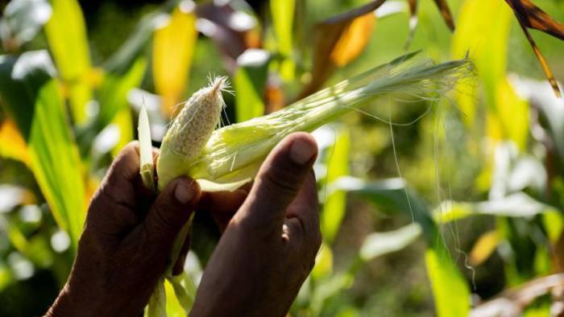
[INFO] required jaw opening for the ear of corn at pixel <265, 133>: 5.1 centimeters
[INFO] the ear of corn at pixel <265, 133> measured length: 20.4 centimeters
